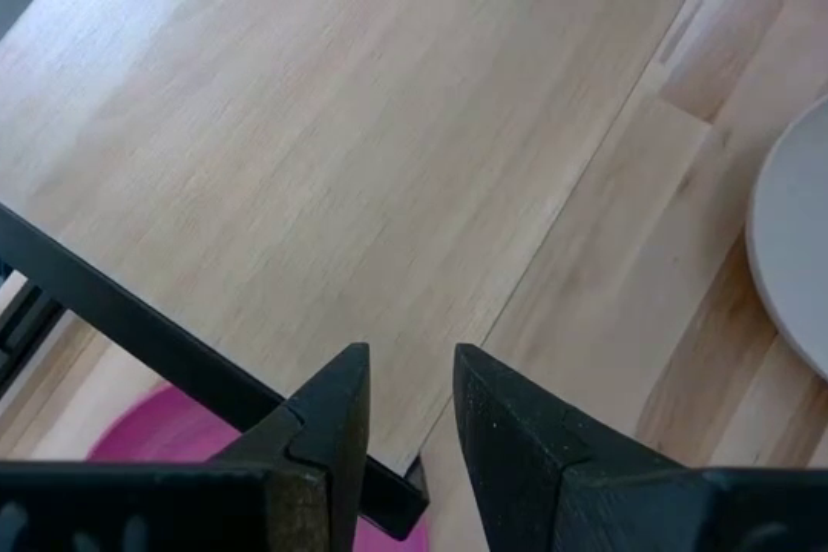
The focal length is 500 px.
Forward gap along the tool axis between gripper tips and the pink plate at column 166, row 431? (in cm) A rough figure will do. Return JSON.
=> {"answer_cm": 14}
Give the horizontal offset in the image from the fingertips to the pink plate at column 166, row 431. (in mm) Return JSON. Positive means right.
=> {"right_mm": -129}
